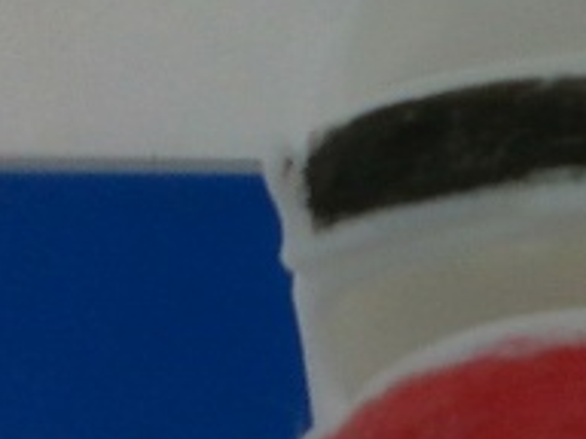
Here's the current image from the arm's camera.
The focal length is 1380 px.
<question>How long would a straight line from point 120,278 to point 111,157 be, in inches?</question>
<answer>0.6 in</answer>
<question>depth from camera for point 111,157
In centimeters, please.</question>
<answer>18.7 cm</answer>
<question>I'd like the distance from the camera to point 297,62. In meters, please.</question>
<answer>0.183 m</answer>
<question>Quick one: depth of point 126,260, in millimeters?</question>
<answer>188 mm</answer>
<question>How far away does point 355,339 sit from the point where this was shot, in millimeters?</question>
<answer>104 mm</answer>
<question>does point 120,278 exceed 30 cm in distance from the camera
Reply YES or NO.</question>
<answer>NO</answer>
